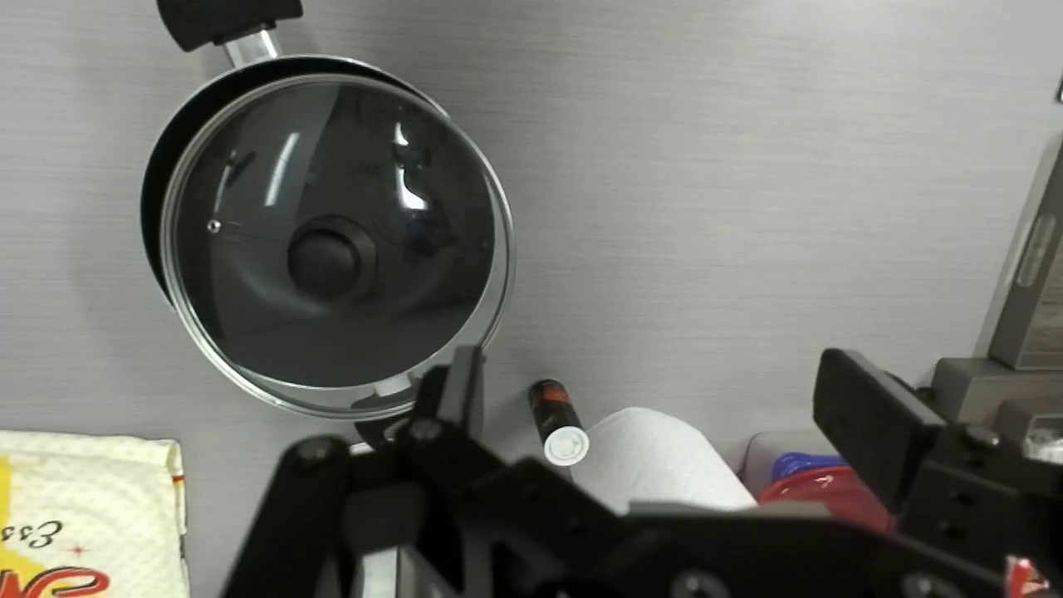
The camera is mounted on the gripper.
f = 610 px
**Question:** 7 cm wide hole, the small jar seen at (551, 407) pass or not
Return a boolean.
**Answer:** True

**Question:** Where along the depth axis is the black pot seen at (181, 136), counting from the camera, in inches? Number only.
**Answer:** 15.6

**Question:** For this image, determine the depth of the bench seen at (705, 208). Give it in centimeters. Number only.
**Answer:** 58.2

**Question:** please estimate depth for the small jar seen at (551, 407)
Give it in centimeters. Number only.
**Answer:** 55.9

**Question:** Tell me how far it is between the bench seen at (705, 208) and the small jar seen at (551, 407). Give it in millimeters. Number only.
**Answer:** 239

